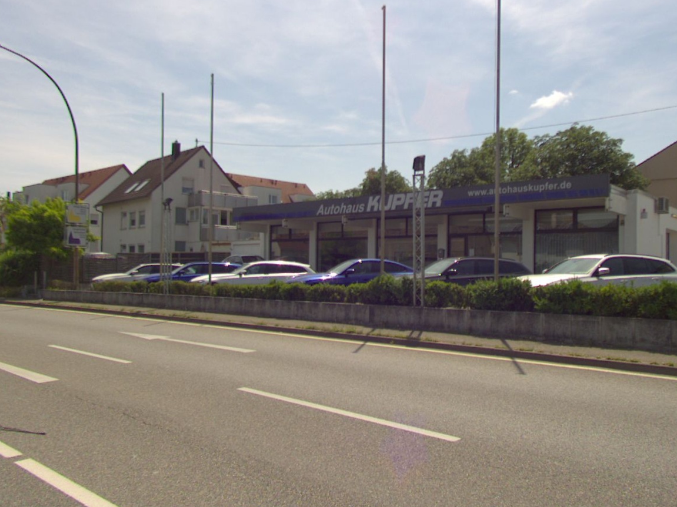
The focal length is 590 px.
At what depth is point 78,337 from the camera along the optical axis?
12.8m

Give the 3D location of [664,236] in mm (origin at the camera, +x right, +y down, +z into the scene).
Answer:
(13229, -672, 23402)

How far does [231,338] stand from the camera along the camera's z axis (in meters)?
12.1

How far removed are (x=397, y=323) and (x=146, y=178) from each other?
1838 inches

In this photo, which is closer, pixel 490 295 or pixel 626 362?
pixel 626 362

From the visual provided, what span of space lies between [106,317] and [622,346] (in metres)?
14.5

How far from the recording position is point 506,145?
66.5m

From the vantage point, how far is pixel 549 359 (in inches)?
330

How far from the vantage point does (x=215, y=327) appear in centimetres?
1436

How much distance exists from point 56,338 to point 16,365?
12.5 ft

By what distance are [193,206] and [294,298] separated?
3720 cm

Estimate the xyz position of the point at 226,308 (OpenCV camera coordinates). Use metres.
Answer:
(-3.12, 1.51, 16.47)

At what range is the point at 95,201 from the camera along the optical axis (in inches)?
2653

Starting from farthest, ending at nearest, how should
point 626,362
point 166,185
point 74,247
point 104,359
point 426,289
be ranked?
point 166,185, point 74,247, point 426,289, point 104,359, point 626,362

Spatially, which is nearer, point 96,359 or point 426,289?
point 96,359

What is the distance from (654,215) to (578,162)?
24.1 meters

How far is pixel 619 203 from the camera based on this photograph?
65.3ft

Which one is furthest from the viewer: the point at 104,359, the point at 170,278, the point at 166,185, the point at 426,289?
the point at 166,185

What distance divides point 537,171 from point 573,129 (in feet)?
16.7

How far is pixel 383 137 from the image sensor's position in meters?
13.6

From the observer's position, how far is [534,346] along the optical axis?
930 centimetres

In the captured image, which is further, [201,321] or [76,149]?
[76,149]

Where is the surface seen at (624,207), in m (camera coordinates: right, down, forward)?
(10.12, -1.57, 20.43)
